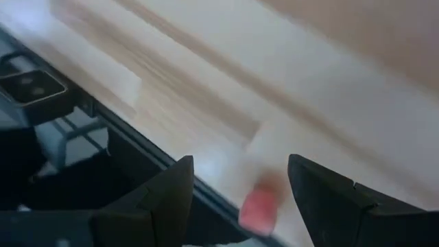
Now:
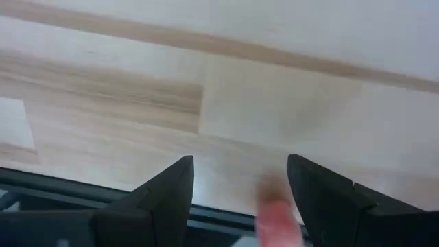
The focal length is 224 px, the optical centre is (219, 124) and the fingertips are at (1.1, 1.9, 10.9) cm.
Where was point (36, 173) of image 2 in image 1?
[128, 124]
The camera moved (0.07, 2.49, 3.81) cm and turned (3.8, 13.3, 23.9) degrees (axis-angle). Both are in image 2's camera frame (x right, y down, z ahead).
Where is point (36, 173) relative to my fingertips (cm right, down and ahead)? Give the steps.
Match in image 1: (128, 124)
Lens distortion: small, but the point shifts too little to triangulate reliably
Depth by eye ≈ 15.1 cm
Right of the camera ≈ -12.5 cm
Down from the camera ≈ 3.4 cm
From the fingertips = (right, down, depth) − fingertips = (-12.5, 3.4, 15.1) − (1.1, 1.9, 10.9) = (-13.6, 1.5, 4.2) cm
Between the fingers? no
